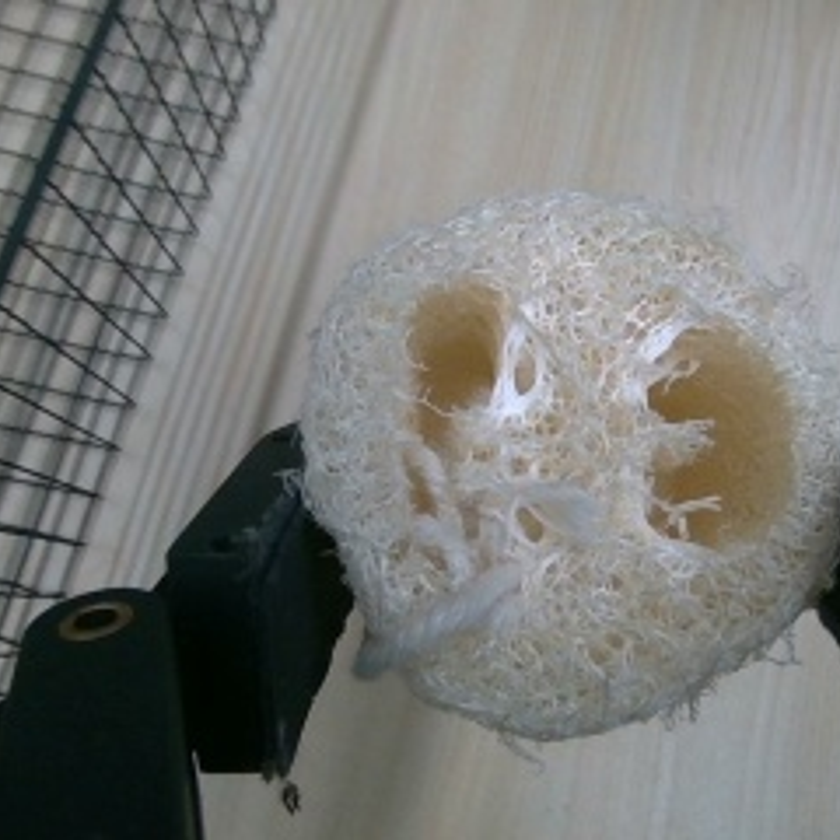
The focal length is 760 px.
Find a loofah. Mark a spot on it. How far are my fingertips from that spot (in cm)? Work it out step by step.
Where the fingertips would meet: pixel (572, 470), depth ≈ 11.4 cm
Loofah: pixel (575, 411), depth ≈ 8.0 cm
Ahead = object depth - fingertip depth = 8.0 - 11.4 = -3.4 cm
Right of the fingertips ≈ -0.2 cm
Down from the fingertips ≈ -0.8 cm
Distance = √(ahead² + right² + down²) = √((-3.4)² + (-0.2)² + (-0.8)²) = 3.5 cm
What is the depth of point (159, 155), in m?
0.23
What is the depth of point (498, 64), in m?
0.25
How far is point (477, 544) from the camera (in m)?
0.08
